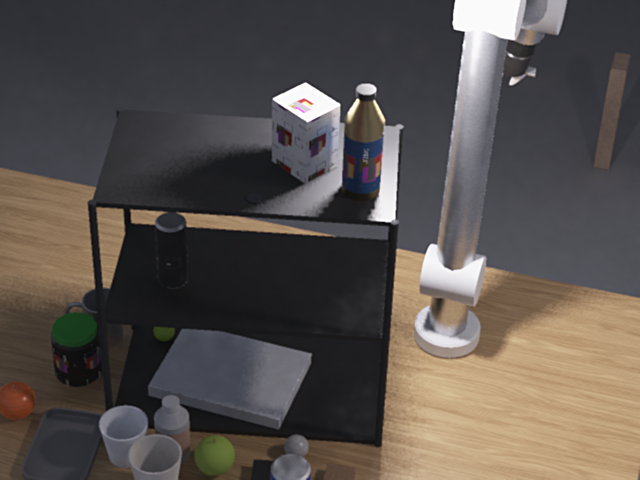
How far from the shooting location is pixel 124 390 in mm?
2796

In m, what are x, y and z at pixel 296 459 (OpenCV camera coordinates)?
(-0.039, 0.364, 2.526)

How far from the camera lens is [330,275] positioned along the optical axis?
2678 millimetres

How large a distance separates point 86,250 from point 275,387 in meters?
0.580

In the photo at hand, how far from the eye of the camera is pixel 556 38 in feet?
16.461

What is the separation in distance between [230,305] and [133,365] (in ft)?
1.086

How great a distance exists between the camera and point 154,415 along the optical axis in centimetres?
264.0

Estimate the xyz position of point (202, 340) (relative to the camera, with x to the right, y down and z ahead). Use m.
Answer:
(-0.221, 0.189, 2.868)

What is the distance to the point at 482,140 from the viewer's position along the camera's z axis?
266.5 cm

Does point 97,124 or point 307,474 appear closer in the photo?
point 307,474

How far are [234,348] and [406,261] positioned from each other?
458mm

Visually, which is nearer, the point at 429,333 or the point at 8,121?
the point at 429,333

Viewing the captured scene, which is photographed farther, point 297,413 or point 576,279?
point 576,279

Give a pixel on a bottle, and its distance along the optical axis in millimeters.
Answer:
(174, 424), 2615 millimeters

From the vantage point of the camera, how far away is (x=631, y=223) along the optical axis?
4266 millimetres

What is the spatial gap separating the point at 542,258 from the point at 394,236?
1796 mm

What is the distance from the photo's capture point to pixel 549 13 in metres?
2.751

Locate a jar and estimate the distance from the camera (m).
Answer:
[76,349], 2.749 m

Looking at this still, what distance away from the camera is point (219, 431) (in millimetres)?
2729
